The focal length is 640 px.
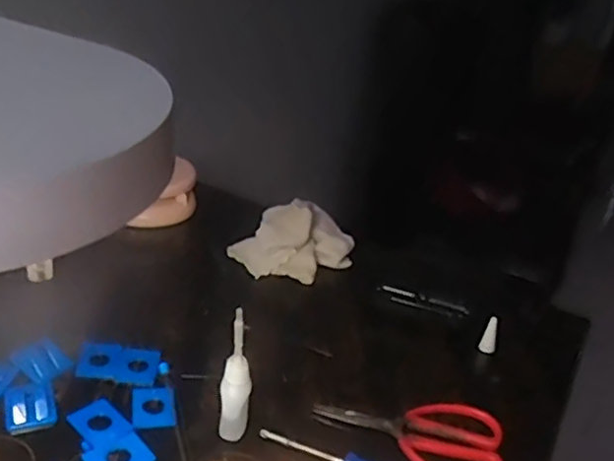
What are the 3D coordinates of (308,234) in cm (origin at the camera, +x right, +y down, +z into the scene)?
(0.2, 0.5, 69.2)

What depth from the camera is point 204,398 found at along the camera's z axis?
0.507 m

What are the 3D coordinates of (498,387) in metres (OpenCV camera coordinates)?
(0.172, 0.141, 0.575)

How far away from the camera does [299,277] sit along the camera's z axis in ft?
2.255

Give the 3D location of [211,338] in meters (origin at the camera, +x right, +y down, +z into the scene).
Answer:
(-0.085, 0.096, 0.566)

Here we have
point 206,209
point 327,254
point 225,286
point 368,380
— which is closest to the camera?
point 368,380

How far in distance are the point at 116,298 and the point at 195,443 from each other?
196 millimetres

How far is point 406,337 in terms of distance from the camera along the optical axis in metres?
0.616

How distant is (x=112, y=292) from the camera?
2.048ft

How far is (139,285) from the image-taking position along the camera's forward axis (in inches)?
25.16

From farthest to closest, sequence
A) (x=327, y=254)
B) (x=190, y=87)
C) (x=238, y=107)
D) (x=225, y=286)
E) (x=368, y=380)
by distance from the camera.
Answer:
(x=238, y=107) → (x=190, y=87) → (x=327, y=254) → (x=225, y=286) → (x=368, y=380)

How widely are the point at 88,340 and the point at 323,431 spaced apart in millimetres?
220

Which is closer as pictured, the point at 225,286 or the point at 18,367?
the point at 18,367

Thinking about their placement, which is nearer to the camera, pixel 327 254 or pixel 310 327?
pixel 310 327

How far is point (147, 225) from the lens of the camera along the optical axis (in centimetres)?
75.5

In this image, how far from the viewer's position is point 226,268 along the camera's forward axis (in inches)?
26.66

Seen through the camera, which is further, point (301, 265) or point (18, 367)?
point (301, 265)

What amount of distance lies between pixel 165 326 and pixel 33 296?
0.434 ft

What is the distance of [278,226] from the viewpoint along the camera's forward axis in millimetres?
709

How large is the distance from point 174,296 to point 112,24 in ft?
2.451

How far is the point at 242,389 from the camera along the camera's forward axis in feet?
1.506

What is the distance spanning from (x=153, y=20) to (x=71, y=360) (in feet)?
2.790

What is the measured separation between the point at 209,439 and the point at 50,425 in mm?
115
